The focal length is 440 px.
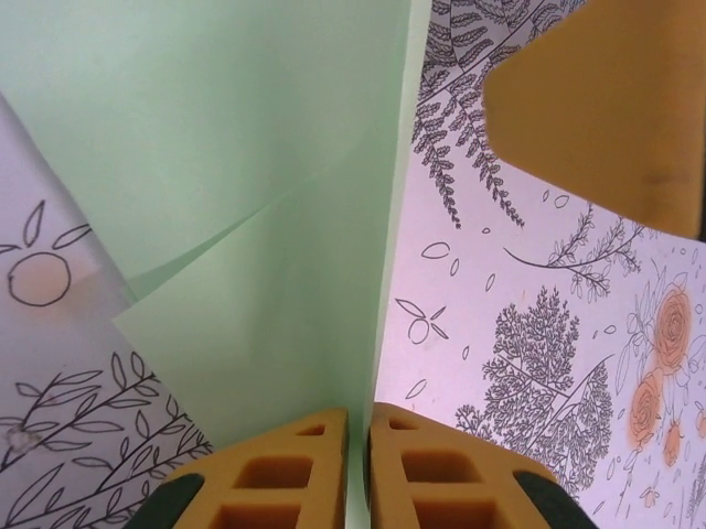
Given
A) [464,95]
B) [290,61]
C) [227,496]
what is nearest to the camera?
[227,496]

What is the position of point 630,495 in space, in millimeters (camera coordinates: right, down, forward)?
(119, 98, 182)

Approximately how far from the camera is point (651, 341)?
0.187 m

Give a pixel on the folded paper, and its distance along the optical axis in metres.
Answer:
(254, 133), 0.083 metres

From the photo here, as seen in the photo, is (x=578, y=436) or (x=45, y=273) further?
(x=578, y=436)

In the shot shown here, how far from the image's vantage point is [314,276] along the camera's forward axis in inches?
3.59

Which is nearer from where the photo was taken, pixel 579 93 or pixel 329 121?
pixel 579 93

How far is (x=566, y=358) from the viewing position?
0.150 meters

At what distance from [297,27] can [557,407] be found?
0.462 feet

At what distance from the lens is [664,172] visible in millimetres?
54

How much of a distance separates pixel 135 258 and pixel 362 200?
4.8 centimetres

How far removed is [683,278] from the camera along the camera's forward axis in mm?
203

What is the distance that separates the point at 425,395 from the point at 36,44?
106mm

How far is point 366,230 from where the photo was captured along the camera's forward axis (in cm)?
9.8

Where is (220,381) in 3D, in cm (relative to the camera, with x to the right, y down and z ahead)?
(-2.5, 2.2, 8.3)

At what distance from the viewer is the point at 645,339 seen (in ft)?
0.601

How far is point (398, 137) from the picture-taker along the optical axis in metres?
0.103

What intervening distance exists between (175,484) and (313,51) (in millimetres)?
82
